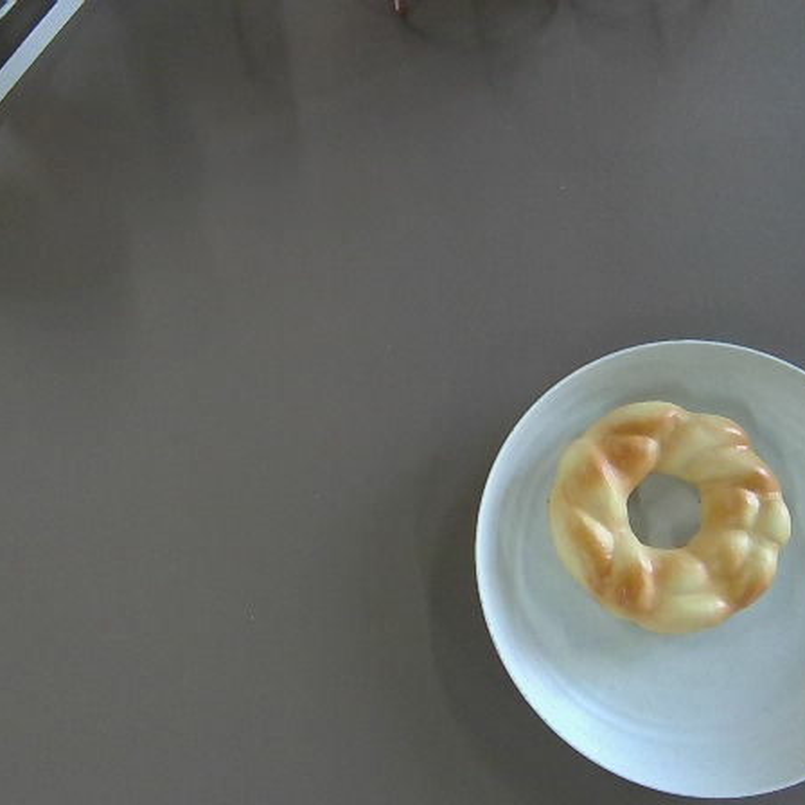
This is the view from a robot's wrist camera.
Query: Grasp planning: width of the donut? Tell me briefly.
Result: 9.8 cm, roughly.
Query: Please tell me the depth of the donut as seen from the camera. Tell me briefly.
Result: 36.0 cm or so.
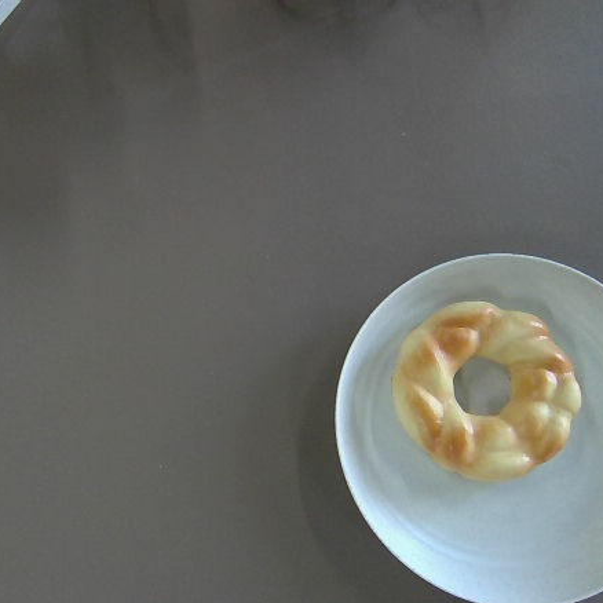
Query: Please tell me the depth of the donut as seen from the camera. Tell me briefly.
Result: 35.4 cm or so.
